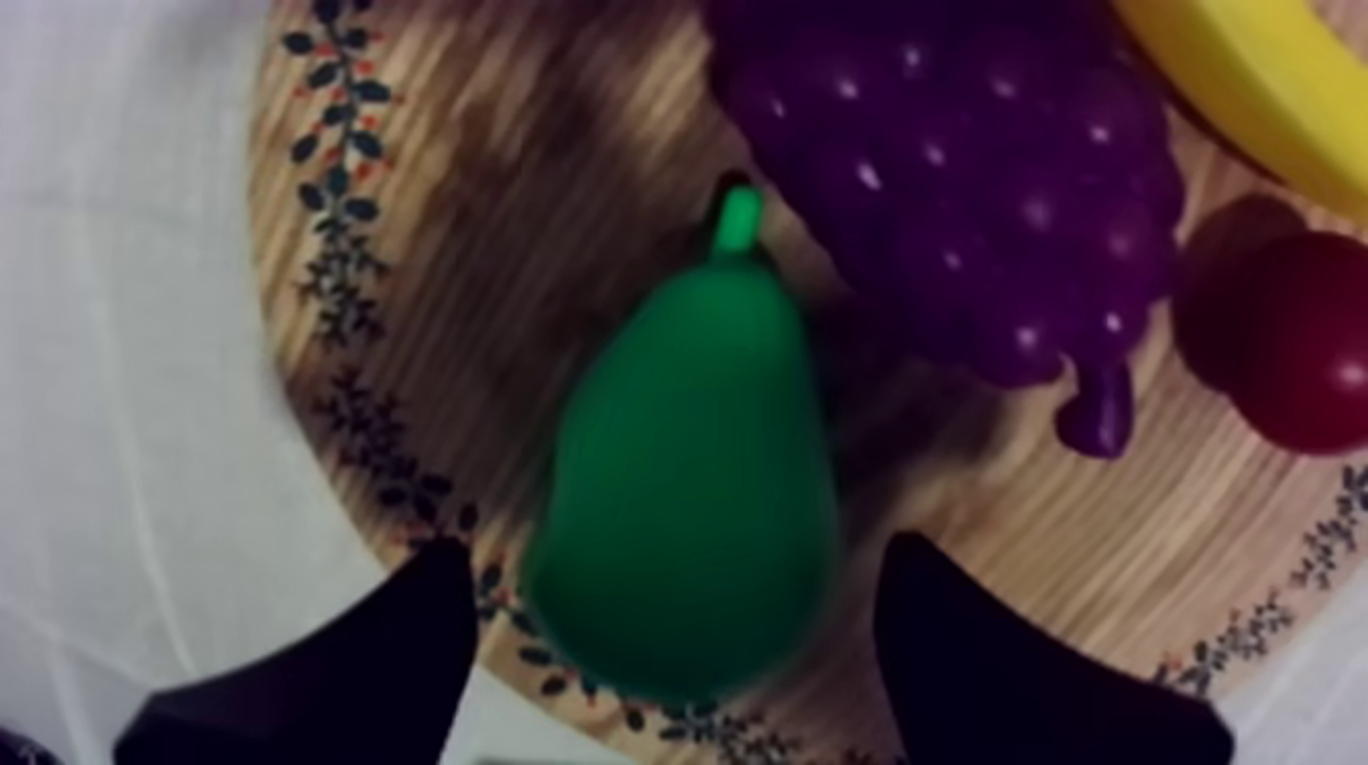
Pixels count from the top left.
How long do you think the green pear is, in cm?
Somewhere around 8.0 centimetres.
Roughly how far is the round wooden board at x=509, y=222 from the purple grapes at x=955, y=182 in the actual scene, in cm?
Roughly 9.1 centimetres in a straight line.
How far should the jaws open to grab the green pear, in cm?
Best guess: 4.7 centimetres.
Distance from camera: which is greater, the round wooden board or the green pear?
The round wooden board sits farther back.
